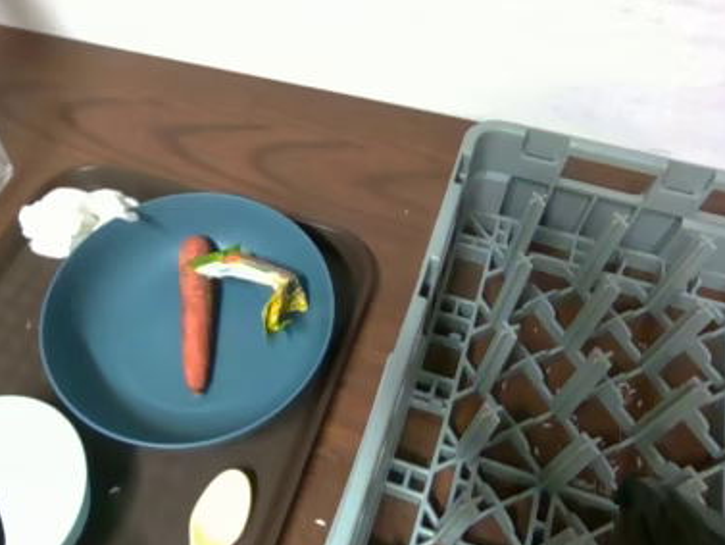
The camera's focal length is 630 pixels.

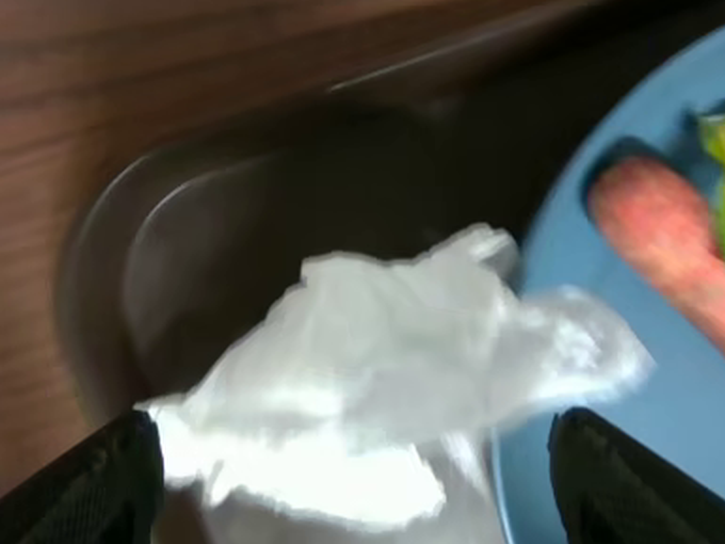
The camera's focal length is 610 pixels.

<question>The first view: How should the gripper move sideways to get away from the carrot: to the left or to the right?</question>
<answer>right</answer>
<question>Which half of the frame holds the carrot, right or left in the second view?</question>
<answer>right</answer>
